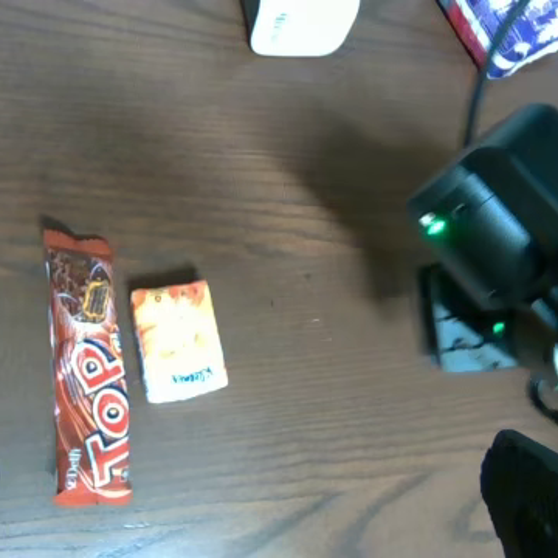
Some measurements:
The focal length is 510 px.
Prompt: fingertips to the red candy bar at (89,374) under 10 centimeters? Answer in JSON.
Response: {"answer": false}

